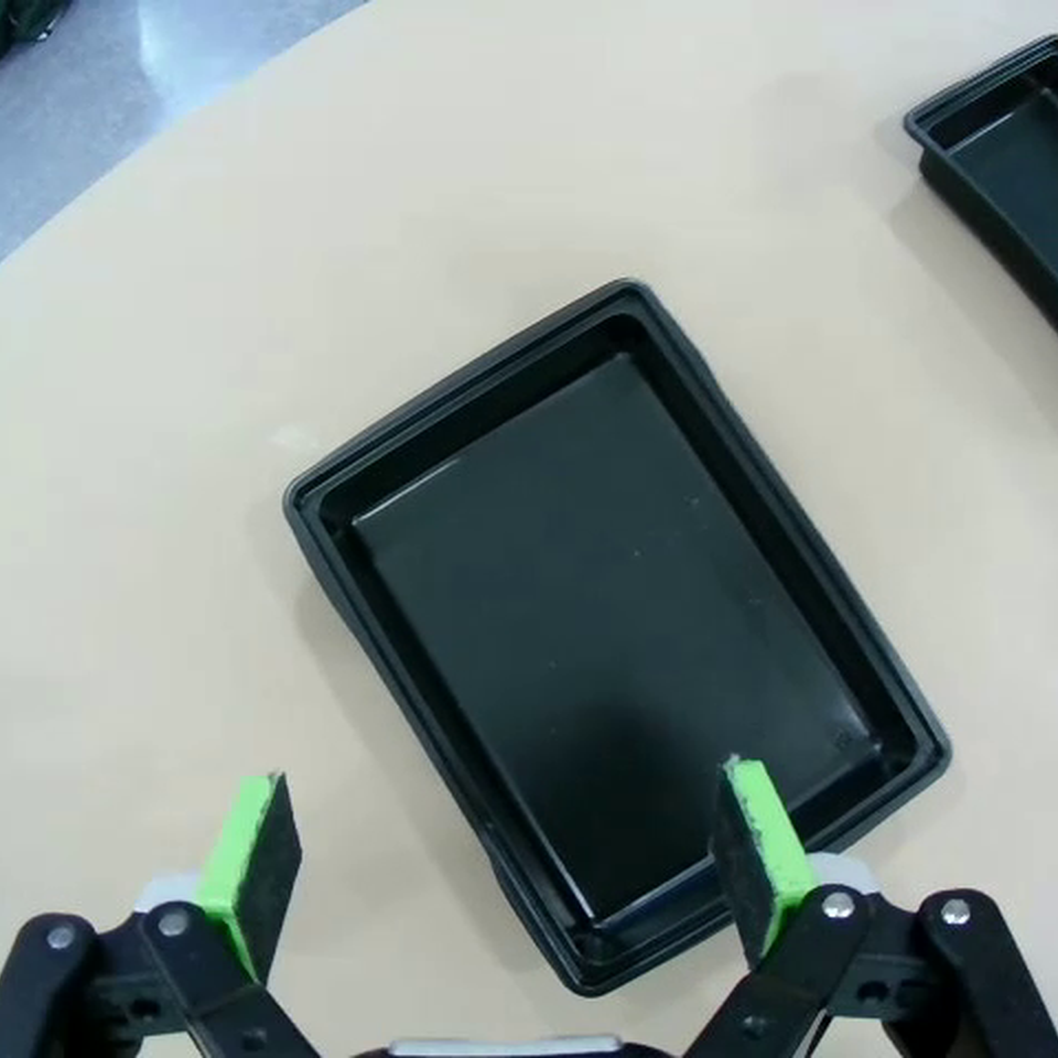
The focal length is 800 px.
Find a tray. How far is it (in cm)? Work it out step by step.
Pixel: (585, 585)
Edges: (428, 751), (801, 515)
Apparent size = sqrt((801 - 428)^2 + (751 - 515)^2) = 441 px
Physical size ≈ 13.4 cm
Depth = focal length * physical size / apparent size = 800 * 13.4 / 441 = 24.3 cm
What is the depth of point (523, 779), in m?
0.255
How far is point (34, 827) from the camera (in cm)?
27.1
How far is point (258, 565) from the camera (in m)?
0.280
